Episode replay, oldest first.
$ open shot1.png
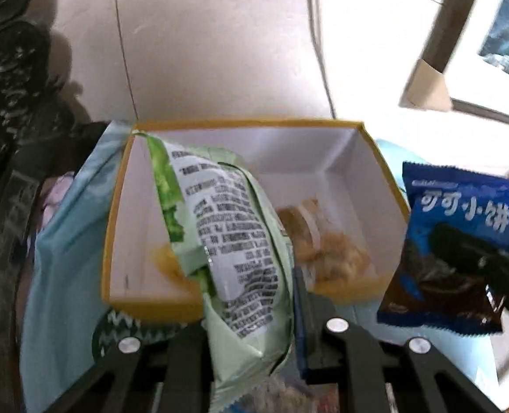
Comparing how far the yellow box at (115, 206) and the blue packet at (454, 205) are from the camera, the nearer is the blue packet.
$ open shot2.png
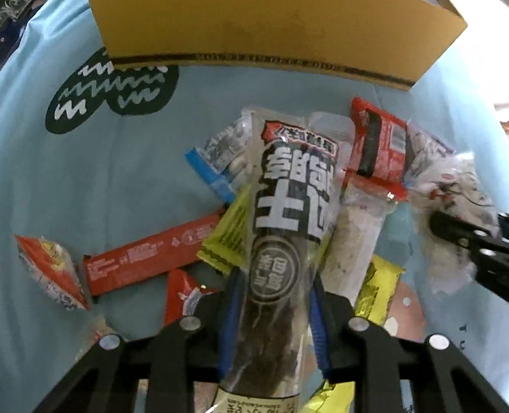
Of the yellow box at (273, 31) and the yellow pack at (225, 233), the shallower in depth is the yellow pack.
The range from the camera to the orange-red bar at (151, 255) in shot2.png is 17 centimeters.
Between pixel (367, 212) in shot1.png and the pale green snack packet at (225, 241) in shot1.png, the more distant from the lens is pixel (367, 212) in shot1.png.
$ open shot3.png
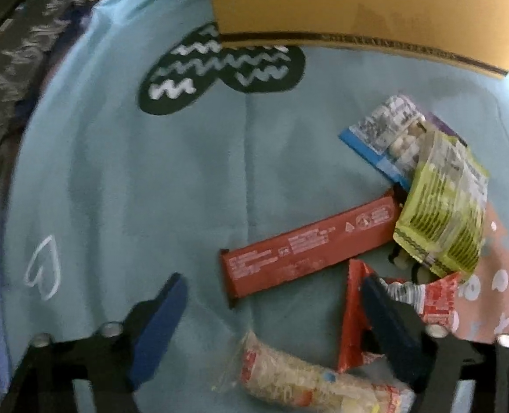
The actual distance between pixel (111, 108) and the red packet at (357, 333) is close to 26 centimeters.
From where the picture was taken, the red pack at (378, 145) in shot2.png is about 20 centimeters away.
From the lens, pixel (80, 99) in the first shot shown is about 35 centimeters away.
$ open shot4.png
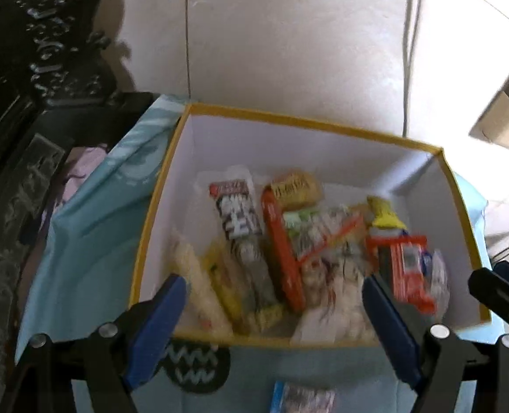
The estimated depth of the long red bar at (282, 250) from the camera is 24 centimeters.
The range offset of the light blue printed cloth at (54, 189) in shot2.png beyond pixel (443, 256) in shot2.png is 3 centimeters.
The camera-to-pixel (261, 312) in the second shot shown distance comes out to 10 centimeters.
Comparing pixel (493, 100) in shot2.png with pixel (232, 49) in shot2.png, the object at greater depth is pixel (493, 100) in shot2.png.
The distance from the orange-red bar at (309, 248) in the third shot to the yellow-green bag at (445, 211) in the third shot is 9 centimeters.
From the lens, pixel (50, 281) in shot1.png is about 30 centimeters away.
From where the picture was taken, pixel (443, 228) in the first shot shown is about 13 centimeters away.
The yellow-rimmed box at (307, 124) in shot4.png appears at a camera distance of 29 centimeters.
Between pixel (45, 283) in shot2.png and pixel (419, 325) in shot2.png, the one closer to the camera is pixel (45, 283) in shot2.png.
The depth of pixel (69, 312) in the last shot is 26 centimeters.
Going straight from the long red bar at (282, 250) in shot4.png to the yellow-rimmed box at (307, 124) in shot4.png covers 14 centimeters.
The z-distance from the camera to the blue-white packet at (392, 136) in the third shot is 16 centimeters.
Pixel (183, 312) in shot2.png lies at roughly 15 centimeters from the camera.
